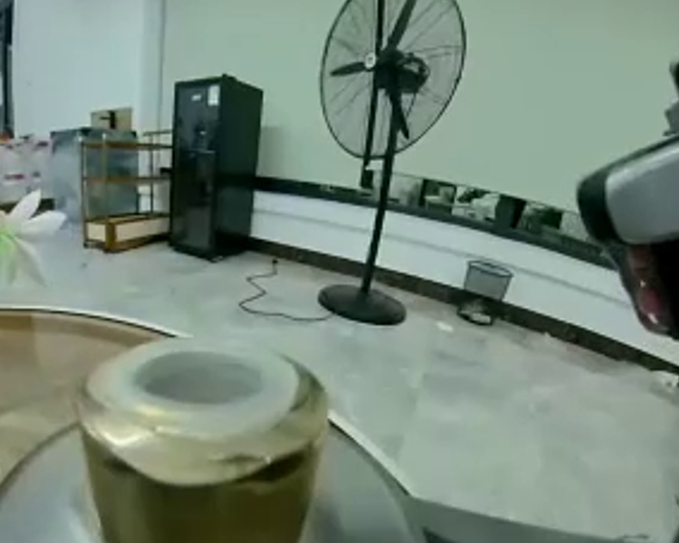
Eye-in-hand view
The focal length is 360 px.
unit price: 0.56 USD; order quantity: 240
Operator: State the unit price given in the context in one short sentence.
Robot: The unit price is 0.56 USD.
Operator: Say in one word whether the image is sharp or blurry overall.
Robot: Blurry
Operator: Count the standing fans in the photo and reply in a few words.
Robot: One standing fan
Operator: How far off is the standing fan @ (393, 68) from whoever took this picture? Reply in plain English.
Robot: By my estimate, the standing fan @ (393, 68) is 148 centimeters from the camera.
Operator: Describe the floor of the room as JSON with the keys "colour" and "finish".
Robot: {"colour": "light grey", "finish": "smooth"}
